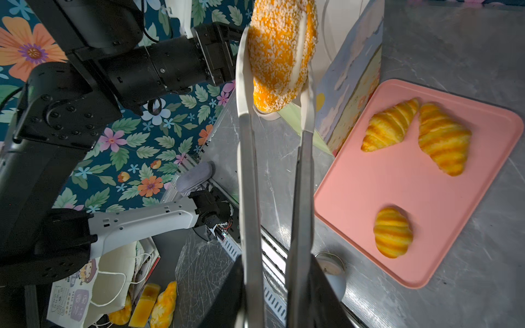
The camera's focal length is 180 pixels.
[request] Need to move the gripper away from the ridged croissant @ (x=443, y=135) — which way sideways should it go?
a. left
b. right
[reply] a.
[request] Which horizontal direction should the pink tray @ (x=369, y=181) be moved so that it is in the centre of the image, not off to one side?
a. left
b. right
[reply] a.
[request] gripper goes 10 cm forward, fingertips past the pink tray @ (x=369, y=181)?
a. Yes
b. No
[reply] b.
